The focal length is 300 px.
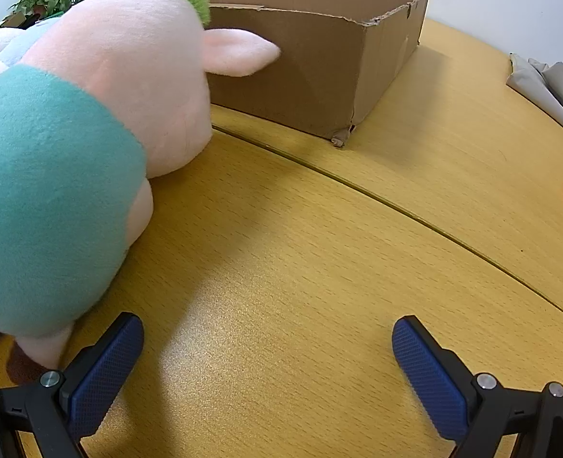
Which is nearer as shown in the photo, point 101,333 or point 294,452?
point 294,452

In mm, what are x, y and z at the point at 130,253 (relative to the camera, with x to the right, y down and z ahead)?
(-73, 12, 131)

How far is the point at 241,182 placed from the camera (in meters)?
0.160

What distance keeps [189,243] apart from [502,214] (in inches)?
7.50

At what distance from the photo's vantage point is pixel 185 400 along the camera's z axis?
9.3cm

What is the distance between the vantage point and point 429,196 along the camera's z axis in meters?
0.159

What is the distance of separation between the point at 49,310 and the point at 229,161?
127 mm

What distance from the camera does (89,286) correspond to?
86 mm

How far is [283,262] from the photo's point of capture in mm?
131

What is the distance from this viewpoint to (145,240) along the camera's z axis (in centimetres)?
13.6

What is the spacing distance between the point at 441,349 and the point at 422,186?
0.110m

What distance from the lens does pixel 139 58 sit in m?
0.083

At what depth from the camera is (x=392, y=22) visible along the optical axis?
0.152 meters

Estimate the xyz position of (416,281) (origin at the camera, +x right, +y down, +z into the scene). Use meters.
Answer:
(0.063, 0.024, 0.127)

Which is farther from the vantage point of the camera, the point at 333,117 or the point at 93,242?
the point at 333,117

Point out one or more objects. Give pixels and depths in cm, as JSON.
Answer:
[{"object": "cardboard box", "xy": [312, 55], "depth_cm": 13.9}, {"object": "teal shirt", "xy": [72, 166], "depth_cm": 6.9}]

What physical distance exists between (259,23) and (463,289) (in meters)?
0.174

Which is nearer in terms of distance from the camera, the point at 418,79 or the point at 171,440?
the point at 171,440
